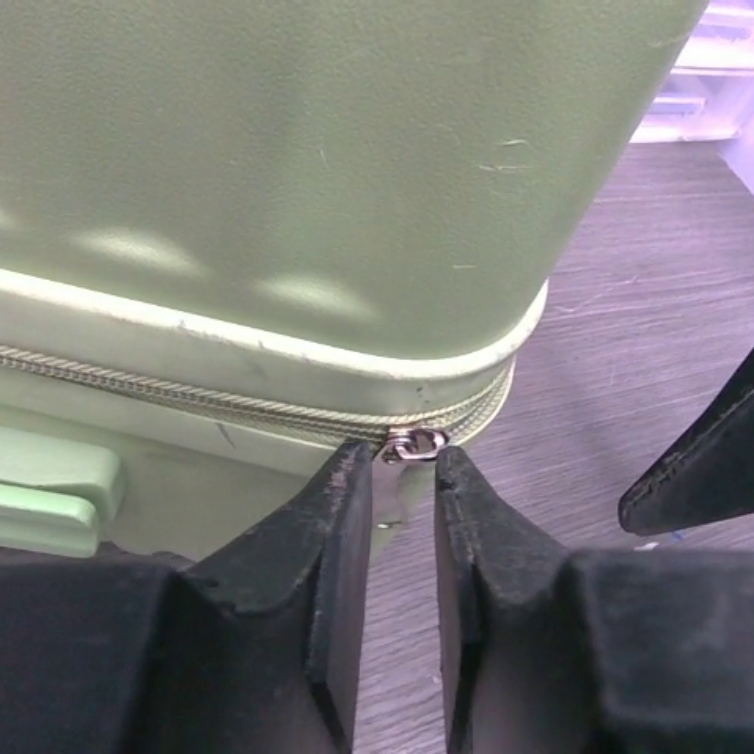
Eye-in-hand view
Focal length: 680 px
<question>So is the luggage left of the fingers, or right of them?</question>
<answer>left</answer>
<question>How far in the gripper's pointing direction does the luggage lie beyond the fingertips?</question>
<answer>0.6cm</answer>
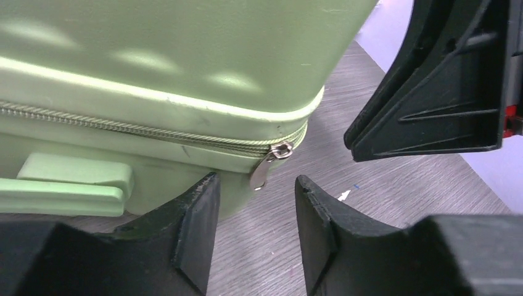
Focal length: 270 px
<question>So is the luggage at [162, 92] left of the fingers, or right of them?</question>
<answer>left</answer>
